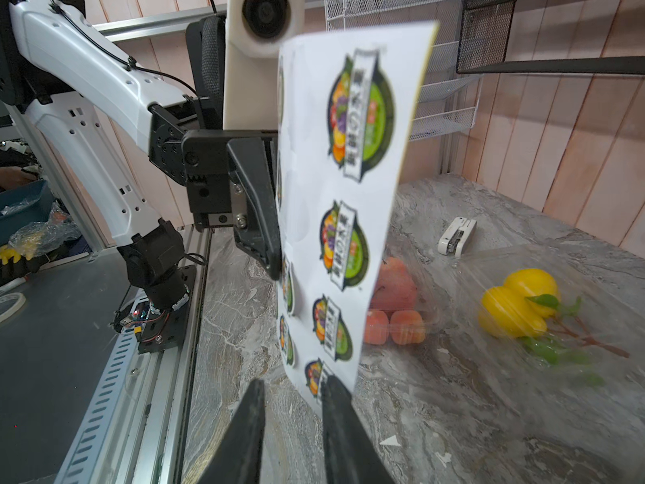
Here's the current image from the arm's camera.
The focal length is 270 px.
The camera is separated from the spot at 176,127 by 23 centimetres.
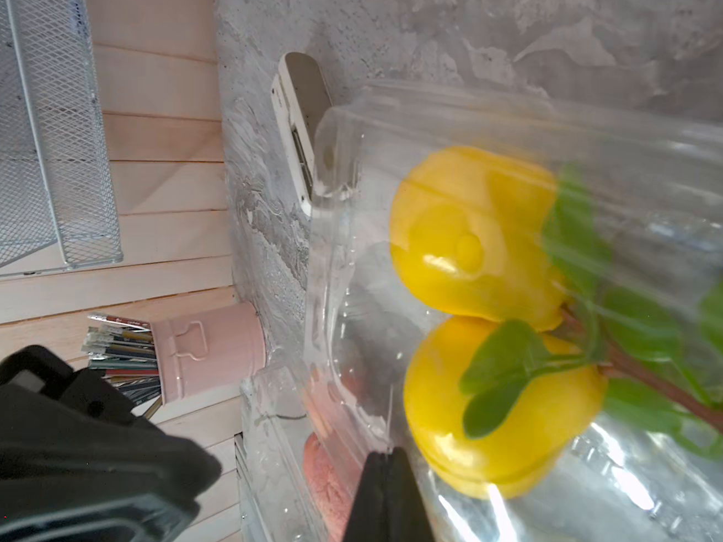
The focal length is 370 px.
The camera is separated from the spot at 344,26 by 24 centimetres.
